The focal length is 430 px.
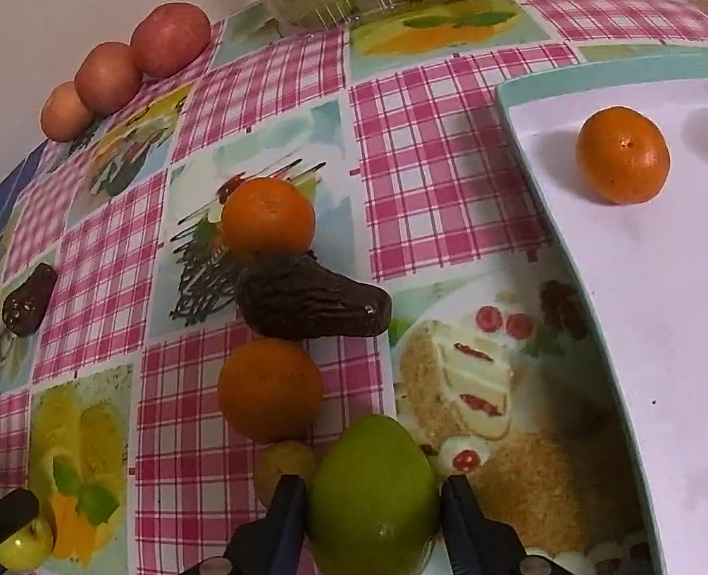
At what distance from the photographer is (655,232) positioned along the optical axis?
0.134 metres

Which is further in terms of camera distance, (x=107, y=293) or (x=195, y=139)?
(x=195, y=139)

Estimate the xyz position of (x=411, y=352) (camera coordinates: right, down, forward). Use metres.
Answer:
(0.020, 0.023, 0.152)

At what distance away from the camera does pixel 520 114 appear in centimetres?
16.6

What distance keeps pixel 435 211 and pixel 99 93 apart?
1.252 feet

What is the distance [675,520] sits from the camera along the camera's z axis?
0.091 metres

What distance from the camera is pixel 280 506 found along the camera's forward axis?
0.296ft

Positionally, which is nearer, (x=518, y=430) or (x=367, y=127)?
(x=518, y=430)

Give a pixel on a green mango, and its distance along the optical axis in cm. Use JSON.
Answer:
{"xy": [375, 516], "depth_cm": 9.2}

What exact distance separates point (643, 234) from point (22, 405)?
0.371 meters

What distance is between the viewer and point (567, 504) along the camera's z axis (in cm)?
11.0

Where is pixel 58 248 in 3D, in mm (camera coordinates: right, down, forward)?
(-240, -45, 295)

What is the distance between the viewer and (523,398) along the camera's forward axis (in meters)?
0.131

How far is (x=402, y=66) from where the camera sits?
222mm

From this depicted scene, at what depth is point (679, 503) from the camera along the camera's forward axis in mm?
93

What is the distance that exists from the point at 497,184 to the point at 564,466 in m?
0.115

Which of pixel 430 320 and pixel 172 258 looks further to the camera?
pixel 172 258

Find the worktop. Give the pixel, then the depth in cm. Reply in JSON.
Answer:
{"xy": [442, 125], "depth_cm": 19.5}

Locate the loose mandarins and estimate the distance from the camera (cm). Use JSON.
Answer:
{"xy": [270, 390], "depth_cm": 13.4}

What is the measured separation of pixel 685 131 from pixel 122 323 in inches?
12.04
